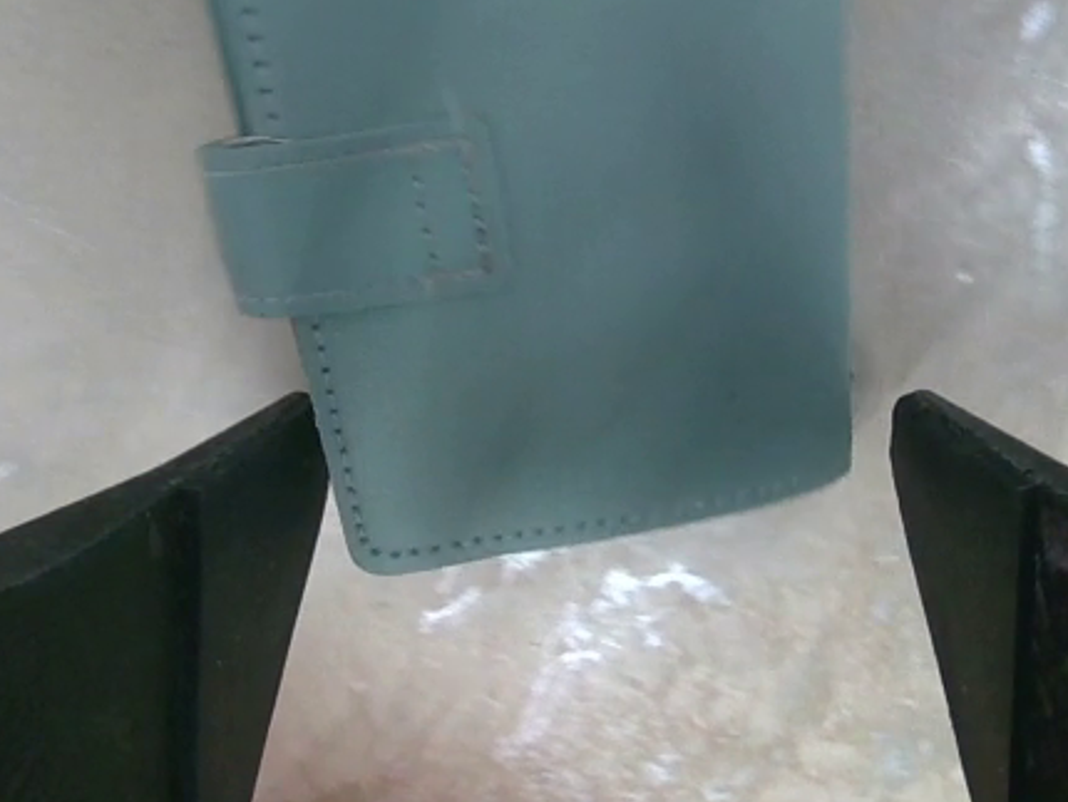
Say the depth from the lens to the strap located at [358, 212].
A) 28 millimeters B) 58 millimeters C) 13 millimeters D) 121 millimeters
D
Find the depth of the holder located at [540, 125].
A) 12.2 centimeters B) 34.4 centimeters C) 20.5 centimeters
A
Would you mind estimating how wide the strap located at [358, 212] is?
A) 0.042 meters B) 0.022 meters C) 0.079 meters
B
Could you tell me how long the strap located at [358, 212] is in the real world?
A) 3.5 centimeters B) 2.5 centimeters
A
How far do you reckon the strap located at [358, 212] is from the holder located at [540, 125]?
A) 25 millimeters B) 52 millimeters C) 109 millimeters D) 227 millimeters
A
